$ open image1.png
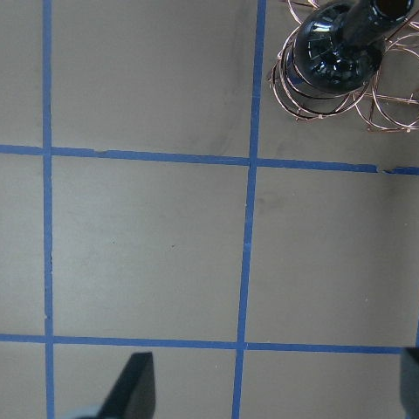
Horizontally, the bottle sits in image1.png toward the right.
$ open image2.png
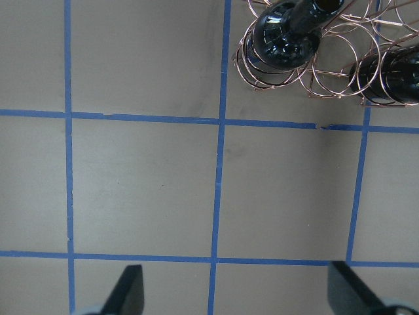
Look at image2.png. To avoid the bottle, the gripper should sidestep left.
